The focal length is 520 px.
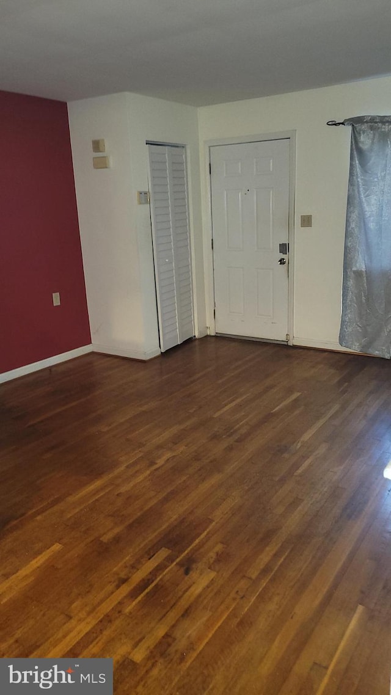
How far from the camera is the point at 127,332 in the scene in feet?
16.6

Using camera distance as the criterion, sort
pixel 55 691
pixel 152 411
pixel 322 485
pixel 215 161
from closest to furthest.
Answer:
1. pixel 55 691
2. pixel 322 485
3. pixel 152 411
4. pixel 215 161

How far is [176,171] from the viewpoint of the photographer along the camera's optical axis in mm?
5105

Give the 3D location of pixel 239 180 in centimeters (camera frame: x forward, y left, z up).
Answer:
(517, -44, 165)

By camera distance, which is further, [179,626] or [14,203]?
[14,203]

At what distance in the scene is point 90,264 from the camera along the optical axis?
5.13 m

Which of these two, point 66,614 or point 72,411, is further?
point 72,411

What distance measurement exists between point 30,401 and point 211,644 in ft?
8.90

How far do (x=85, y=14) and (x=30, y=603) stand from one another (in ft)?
8.94

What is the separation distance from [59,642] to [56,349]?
3.45 metres

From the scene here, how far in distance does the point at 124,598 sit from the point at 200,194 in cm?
428

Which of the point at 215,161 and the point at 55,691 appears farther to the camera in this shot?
the point at 215,161

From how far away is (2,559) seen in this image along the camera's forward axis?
7.47 ft

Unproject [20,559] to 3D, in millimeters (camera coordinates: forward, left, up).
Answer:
(2275, 761, -921)

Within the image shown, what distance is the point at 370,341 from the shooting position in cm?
468

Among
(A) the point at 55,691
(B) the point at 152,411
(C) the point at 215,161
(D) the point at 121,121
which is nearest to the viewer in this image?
(A) the point at 55,691

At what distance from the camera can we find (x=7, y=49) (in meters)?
3.10

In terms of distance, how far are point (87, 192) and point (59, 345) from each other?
1.48 metres

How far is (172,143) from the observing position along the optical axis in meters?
4.98

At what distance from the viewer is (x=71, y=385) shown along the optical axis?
4438 millimetres

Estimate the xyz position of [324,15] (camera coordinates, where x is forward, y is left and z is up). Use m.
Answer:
(2.78, -0.68, 1.76)

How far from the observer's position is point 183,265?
5.34 m

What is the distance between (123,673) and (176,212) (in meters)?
4.18
